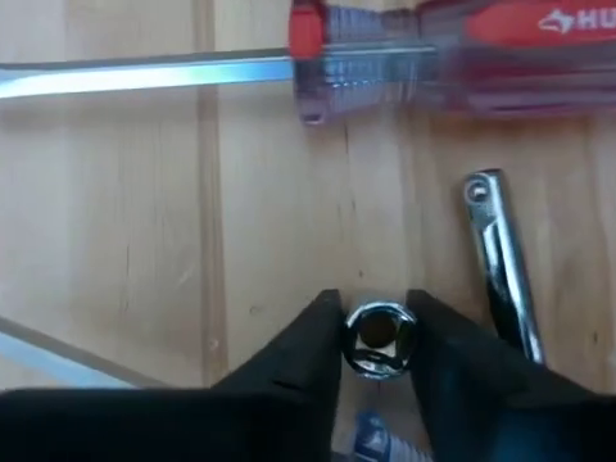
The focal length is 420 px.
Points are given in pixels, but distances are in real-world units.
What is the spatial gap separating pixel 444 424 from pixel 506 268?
1.71 inches

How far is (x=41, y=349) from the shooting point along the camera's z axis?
116mm

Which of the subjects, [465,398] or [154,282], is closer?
[465,398]

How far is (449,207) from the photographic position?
10.9 cm

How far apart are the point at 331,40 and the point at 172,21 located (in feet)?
0.188

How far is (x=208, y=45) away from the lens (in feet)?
0.389

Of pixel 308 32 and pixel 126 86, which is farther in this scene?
pixel 126 86

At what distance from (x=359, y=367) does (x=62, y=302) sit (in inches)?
3.34

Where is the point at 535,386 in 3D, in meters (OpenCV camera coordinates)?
(0.033, 0.023, 0.057)

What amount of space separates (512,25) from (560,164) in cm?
4.2

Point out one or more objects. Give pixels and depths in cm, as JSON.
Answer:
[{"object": "Husky red-handled screwdriver", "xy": [501, 53], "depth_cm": 8.4}, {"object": "silvery extension bar", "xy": [501, 271], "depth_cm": 10.1}, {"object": "small silvery socket", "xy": [375, 339], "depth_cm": 9.3}]

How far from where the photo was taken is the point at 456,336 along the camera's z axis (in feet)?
0.249

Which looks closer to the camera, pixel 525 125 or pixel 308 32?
pixel 308 32

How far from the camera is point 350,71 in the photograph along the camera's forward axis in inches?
3.53

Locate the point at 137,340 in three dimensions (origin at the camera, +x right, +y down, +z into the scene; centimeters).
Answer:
(-4.6, 3.0, 11.6)

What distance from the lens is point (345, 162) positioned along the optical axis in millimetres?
112

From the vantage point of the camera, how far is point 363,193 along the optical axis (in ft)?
0.365

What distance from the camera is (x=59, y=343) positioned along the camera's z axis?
119 mm
